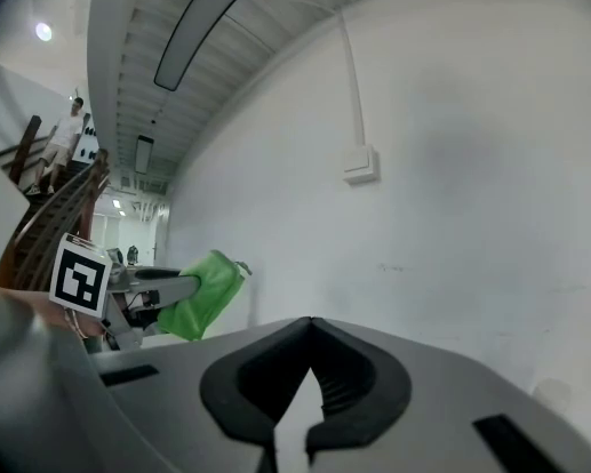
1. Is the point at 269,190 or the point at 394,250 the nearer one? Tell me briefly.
Going with the point at 394,250.
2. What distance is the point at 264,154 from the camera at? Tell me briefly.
Approximately 77.3 cm.
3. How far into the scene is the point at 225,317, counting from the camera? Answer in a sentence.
That's 86.1 cm.
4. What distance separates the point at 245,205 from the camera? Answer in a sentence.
I'd estimate 82.8 cm.
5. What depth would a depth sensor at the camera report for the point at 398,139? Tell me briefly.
37.3 cm.
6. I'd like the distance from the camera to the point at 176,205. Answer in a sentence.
It's about 213.3 cm away.
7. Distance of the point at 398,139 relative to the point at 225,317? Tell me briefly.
Approximately 106.2 cm.
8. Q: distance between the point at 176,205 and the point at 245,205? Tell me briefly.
About 191.9 cm apart.
